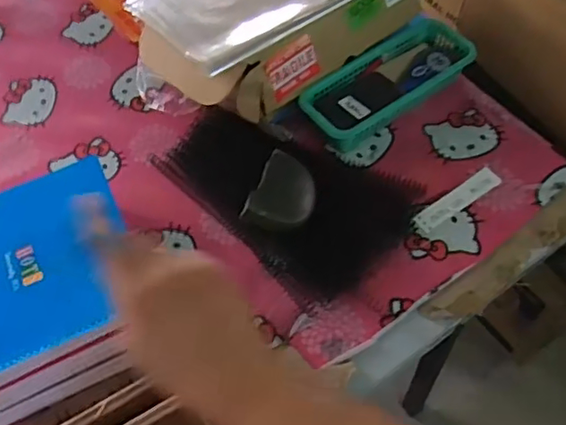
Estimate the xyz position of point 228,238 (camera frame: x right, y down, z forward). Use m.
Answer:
(-0.060, 0.028, 0.650)

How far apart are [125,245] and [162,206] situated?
1.014ft

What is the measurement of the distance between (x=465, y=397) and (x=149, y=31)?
0.991 meters

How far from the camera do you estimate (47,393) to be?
550 mm

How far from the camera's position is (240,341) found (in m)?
0.346

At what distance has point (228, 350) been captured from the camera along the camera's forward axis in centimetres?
34.4

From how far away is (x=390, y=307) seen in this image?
596 millimetres

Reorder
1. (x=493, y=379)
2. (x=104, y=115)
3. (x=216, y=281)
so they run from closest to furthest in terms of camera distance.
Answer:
(x=216, y=281) < (x=104, y=115) < (x=493, y=379)

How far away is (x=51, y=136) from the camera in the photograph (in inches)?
29.28

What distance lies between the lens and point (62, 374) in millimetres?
541

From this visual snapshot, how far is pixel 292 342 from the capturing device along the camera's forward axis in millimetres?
581

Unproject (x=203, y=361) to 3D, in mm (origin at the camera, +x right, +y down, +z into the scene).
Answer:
(-46, 87, 343)

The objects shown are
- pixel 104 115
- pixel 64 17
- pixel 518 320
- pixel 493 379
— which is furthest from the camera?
pixel 493 379

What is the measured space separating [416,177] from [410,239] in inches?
3.38

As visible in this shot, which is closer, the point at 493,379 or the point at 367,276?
the point at 367,276

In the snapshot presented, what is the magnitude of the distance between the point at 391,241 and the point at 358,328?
101 millimetres

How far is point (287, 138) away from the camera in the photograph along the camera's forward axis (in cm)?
69.5

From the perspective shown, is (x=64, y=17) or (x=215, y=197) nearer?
(x=215, y=197)

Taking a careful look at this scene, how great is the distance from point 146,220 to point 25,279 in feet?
0.493

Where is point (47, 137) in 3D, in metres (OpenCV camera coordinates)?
(-0.297, -0.094, 0.744)

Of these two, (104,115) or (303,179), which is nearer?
(303,179)

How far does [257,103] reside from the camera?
66.4 cm

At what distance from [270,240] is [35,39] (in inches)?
18.91
